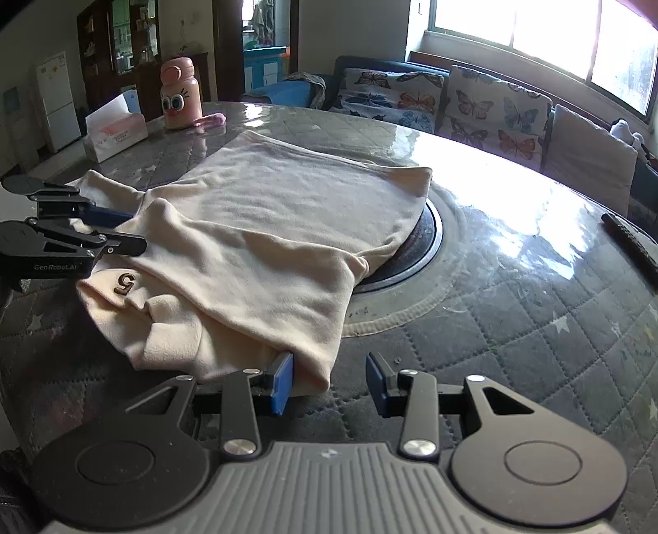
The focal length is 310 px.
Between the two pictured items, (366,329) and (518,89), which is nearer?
(366,329)

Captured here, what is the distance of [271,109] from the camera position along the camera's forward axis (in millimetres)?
582

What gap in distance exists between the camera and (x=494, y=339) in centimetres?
19.6

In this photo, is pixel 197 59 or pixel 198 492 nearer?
pixel 198 492

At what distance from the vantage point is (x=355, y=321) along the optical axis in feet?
0.676

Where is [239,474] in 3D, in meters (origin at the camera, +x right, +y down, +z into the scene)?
(-0.017, 0.035, 0.047)

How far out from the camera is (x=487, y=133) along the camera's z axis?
132.4cm

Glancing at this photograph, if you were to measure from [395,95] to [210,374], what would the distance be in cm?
176.1

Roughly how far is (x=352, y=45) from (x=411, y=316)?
208.9cm

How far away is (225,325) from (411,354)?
11.9 cm

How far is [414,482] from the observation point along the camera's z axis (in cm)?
4.6

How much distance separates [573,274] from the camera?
25.2 cm

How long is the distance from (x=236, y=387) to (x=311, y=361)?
0.078 meters

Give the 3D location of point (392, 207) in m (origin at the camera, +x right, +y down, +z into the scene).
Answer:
(0.067, -0.081, 0.308)

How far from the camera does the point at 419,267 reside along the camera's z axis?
248mm

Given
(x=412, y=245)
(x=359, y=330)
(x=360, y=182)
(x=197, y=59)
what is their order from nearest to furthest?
1. (x=359, y=330)
2. (x=412, y=245)
3. (x=360, y=182)
4. (x=197, y=59)

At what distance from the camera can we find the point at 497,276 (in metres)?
0.242

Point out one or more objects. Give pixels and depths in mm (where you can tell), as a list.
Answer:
- grey quilted cover (514, 329): 203 mm
- round inset (428, 242): 272 mm
- sweatshirt (263, 230)
